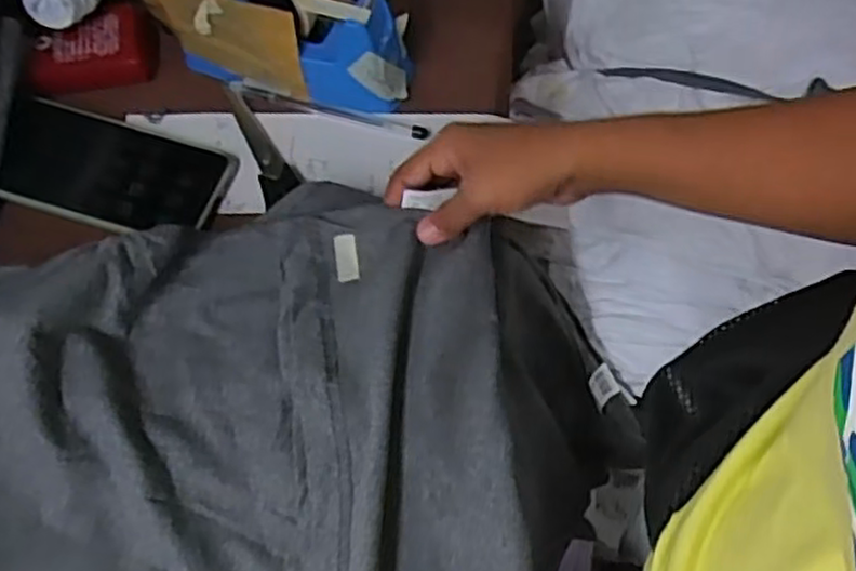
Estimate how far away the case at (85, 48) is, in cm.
54.1
